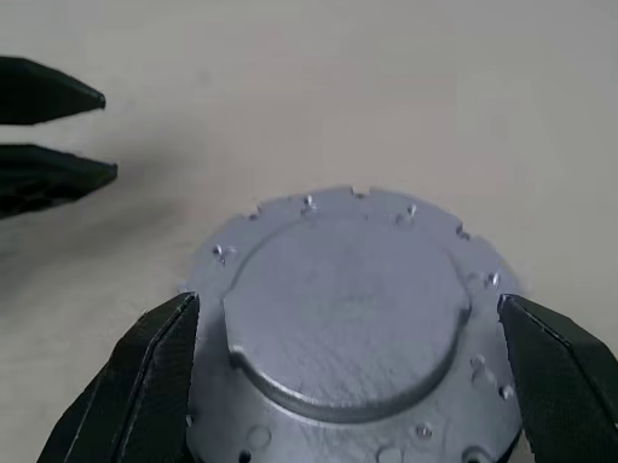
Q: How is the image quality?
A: Somewhat soft, with muted lighting
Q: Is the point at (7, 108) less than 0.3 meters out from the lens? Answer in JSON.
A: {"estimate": true}
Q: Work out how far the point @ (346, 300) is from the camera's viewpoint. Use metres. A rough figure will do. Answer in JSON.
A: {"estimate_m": 0.11}
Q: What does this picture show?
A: A round, grey metallic-looking part with a raised disc in its middle sits between dark gripper fingers, against a plain pale surface.
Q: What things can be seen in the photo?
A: Round grey part, dark gripper fingers, pale surface
